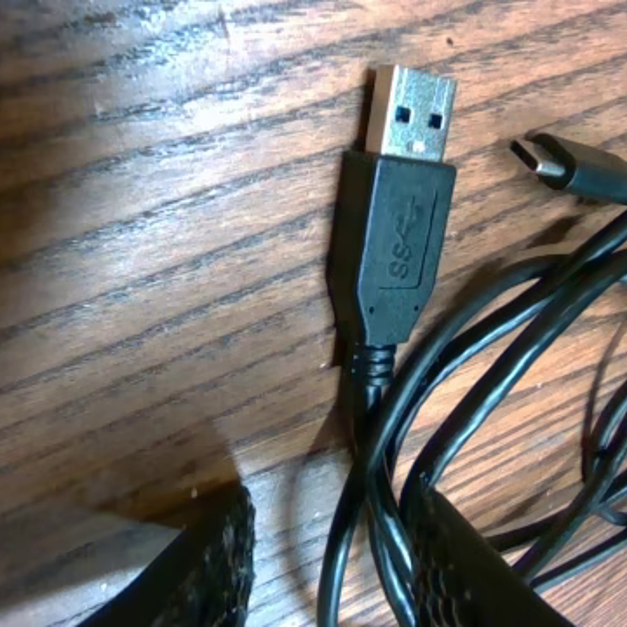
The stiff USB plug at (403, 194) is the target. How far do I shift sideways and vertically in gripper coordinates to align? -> Aligning the claw with the stiff USB plug at (403, 194) in the gripper's own frame takes 1 cm to the right and 5 cm up.
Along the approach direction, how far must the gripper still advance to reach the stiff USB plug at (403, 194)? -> The forward offset of the stiff USB plug at (403, 194) from the gripper's fingertips along the gripper's axis is 1 cm.
